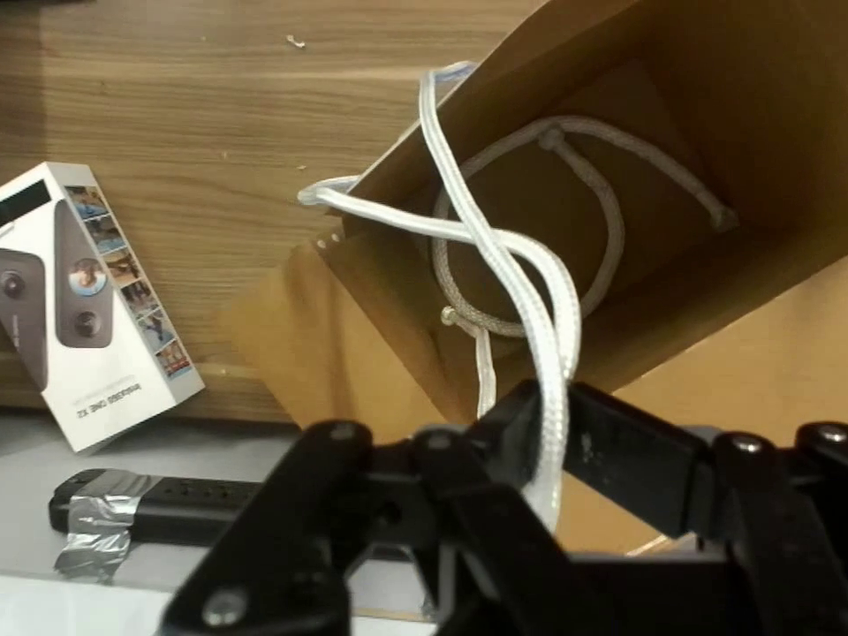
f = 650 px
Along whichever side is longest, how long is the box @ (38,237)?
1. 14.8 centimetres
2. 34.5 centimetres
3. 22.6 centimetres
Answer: 3. 22.6 centimetres
